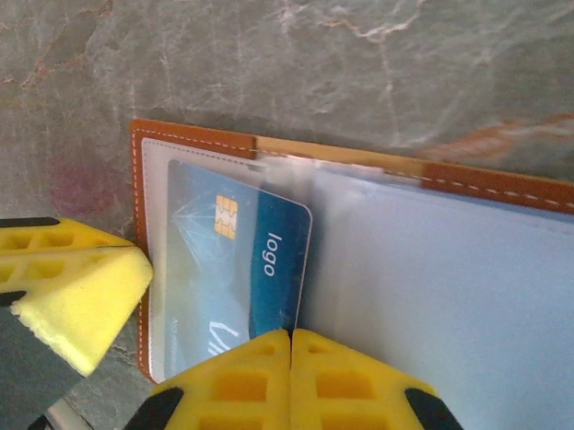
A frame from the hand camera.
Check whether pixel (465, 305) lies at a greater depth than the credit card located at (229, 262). No
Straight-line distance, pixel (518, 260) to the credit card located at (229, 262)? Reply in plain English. Roughly 6.9 centimetres in a straight line.
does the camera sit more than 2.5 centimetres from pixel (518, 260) Yes
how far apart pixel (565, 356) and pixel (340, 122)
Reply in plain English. It's about 6.3 centimetres.
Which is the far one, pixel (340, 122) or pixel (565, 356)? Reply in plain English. Looks like pixel (340, 122).
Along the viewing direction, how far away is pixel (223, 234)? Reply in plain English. 10.2 centimetres or so.
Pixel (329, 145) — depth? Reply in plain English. Around 8.7 centimetres.
